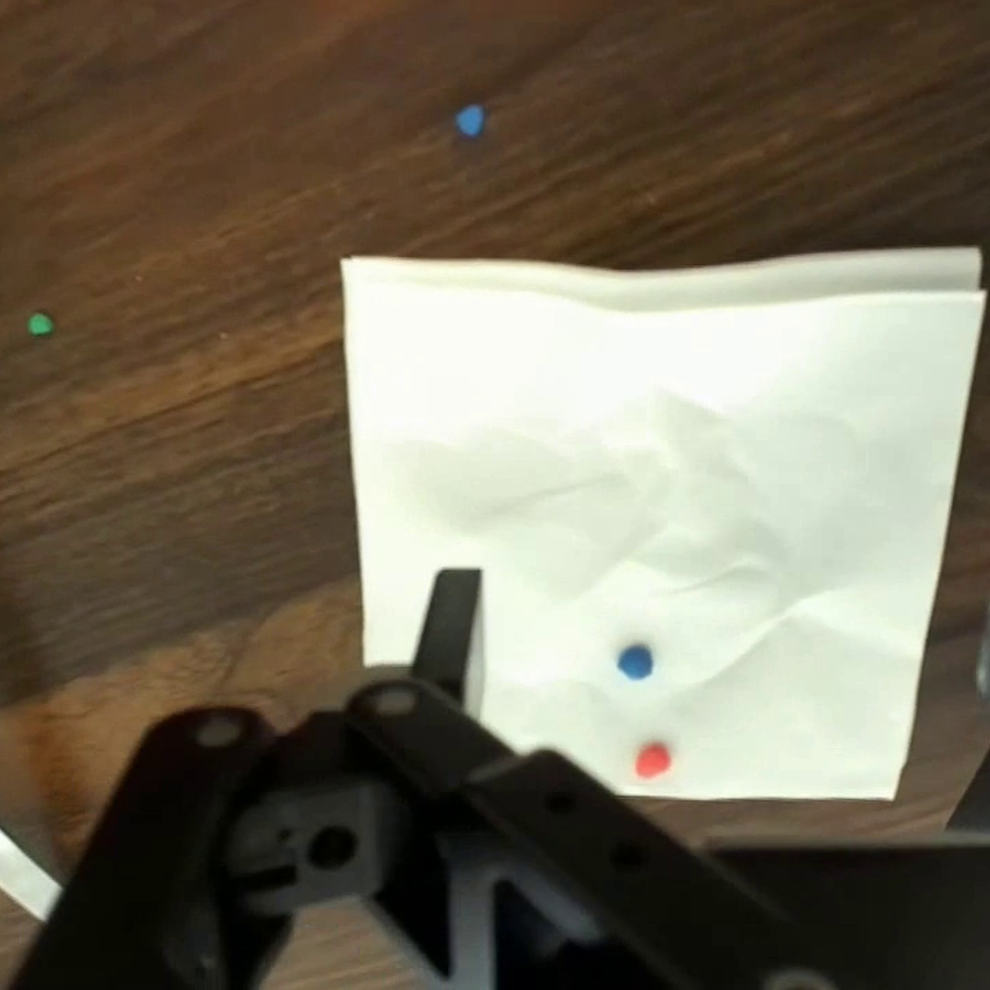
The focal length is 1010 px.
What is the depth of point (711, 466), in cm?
20.4
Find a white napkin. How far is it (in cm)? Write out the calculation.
Pixel: (655, 442)
Edge pixels: (359, 532), (945, 523)
Span in the image = sqrt((945 - 359)^2 + (532 - 523)^2) = 586 px
Real span ≈ 12.2 cm
Distance = focal length * real span / span in the image = 1010 * 12.2 / 586 = 21.0 cm
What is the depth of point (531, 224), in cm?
18.8
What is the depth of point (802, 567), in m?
0.213
